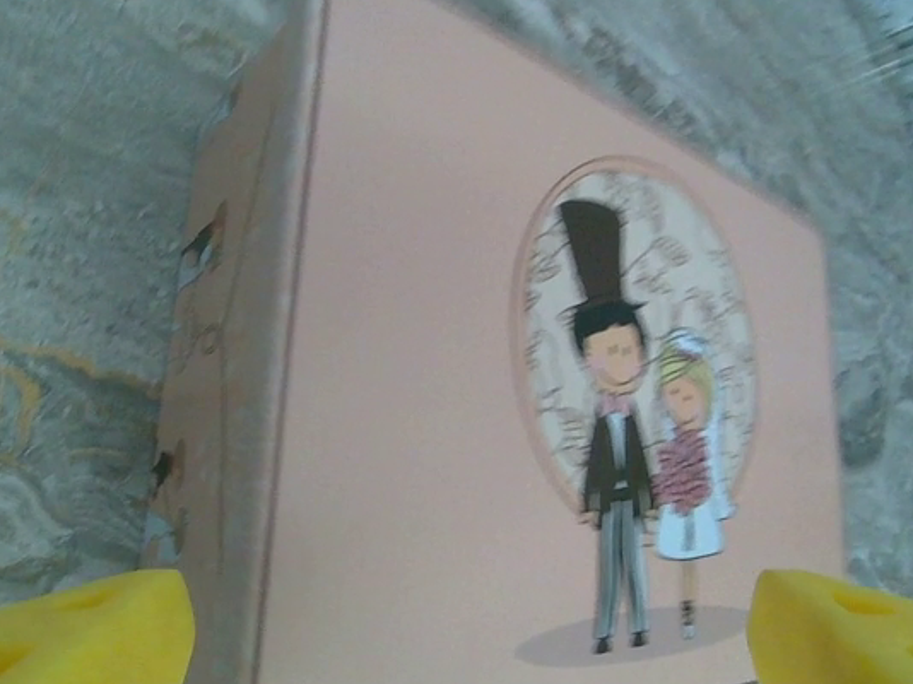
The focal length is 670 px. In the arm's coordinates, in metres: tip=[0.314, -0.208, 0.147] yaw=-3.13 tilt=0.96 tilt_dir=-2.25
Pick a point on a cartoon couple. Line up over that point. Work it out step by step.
Cartoon couple: at (624, 498)
Going straight down, the gripper lands at: (303, 577)
Gap right in the image ≈ 0.094 m
Gap up in the image ≈ 0.015 m
Image right, in the arm's axes = (cos(yaw), sin(yaw)) = (cos(-3.13), sin(-3.13)) = (-1.000, -0.012)
Image up, in the arm's axes = (-sin(yaw), cos(yaw)) = (0.012, -1.000)
Move = gap right × image right + gap up × image up = 0.094 × (-1.000, -0.012) + 0.015 × (0.012, -1.000) = (-0.094, -0.016) m
New position = tip + move = (0.314, -0.208) + (-0.094, -0.016) = (0.220, -0.224) m
Distance to move = √((-0.094)² + (-0.016)²) = 0.095 m
Lined up before the move (within 0.02 m)? 0.095 ≥ 0.02, so no
